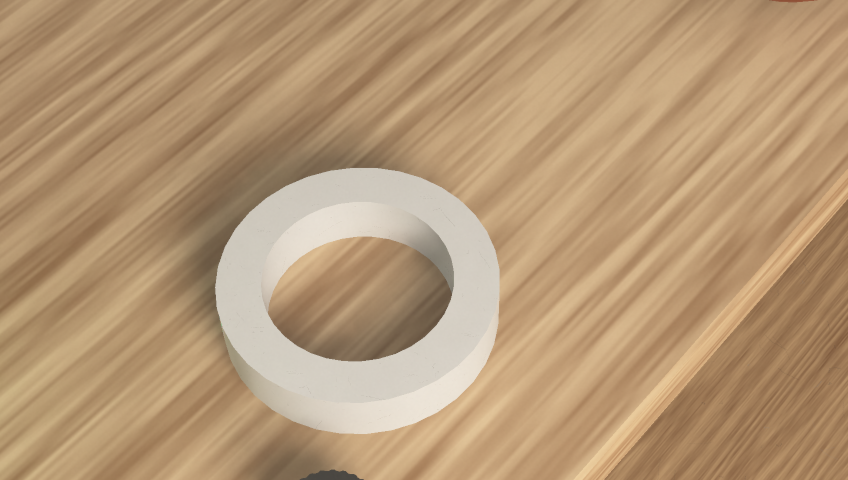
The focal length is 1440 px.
Which has the lower depth value, the surface at x=506, y=429 or the surface at x=582, y=138?
A. the surface at x=506, y=429
B. the surface at x=582, y=138
A. the surface at x=506, y=429
Is the surface at x=340, y=381 or the surface at x=430, y=102 the nearer one?
A. the surface at x=340, y=381
B. the surface at x=430, y=102
A. the surface at x=340, y=381
Camera distance of the surface at x=439, y=188?
A. 593mm
B. 975mm
C. 1603mm
A. 593mm
What's the distance to the surface at x=443, y=215 from the camera position?
A. 585mm
B. 269mm
A. 585mm
Give me the depth of the surface at x=301, y=209.
A. 1150mm
B. 588mm
C. 2250mm
D. 300mm
B. 588mm
Using depth, how far is the surface at x=582, y=138 from the surface at x=340, y=381?
A. 93mm
B. 318mm
C. 172mm
C. 172mm
